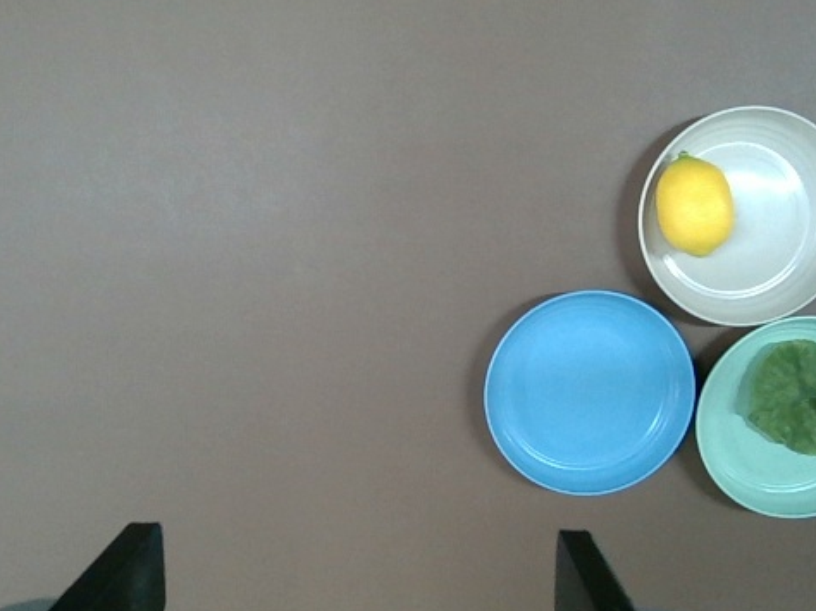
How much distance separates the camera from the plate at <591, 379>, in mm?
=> 641mm
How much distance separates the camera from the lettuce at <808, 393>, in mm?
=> 628mm
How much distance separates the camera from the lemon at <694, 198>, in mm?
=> 562mm
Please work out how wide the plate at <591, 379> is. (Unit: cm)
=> 19.8cm
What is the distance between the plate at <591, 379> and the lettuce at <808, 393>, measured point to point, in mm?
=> 204mm
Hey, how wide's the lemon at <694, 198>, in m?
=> 0.061m
